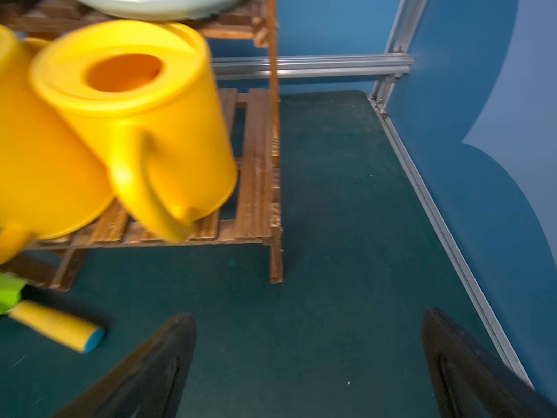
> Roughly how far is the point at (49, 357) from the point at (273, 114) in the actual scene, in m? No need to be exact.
About 0.38 m, straight-line.
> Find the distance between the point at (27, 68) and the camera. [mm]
Somewhere near 153 mm.
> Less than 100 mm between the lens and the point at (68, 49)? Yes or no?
no
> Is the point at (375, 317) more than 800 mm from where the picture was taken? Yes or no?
no
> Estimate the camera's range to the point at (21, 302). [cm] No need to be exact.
Roughly 32 cm.
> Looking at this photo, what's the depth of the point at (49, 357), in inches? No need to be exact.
Roughly 12 in from the viewpoint.
